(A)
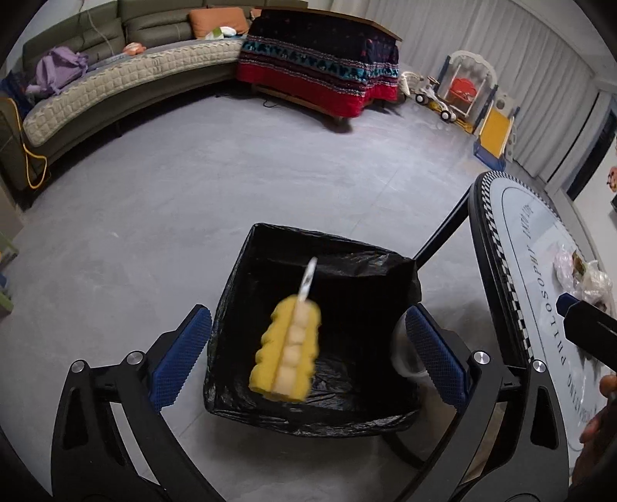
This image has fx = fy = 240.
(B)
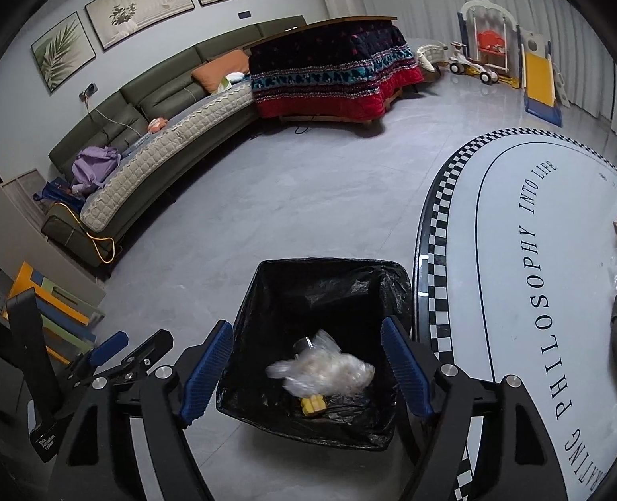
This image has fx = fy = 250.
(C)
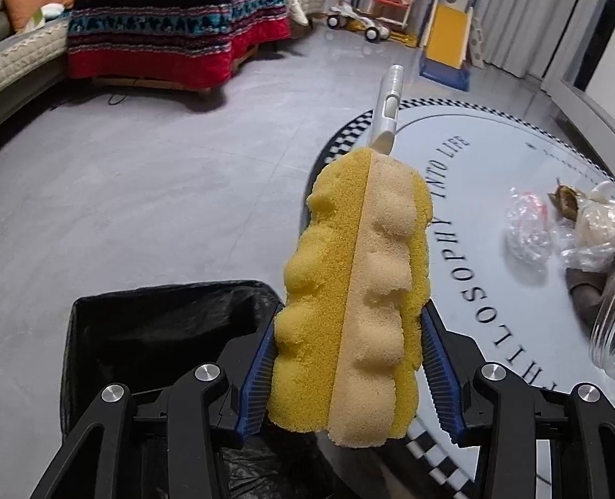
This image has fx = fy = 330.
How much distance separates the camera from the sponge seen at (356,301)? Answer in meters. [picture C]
approx. 0.098 m

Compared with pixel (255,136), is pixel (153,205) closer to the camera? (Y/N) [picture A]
Y

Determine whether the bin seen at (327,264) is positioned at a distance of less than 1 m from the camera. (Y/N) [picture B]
Y

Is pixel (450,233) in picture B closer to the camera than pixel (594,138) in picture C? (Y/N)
Y

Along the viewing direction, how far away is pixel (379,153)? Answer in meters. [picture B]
approx. 1.098 m

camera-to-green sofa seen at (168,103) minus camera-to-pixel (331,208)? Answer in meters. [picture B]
approx. 0.510 m

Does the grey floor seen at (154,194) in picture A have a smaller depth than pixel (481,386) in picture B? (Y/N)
N

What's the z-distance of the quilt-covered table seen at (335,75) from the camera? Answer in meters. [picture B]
approx. 1.048 m

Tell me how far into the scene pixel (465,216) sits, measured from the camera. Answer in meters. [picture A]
approx. 0.407 m

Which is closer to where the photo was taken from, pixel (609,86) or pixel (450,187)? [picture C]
pixel (450,187)

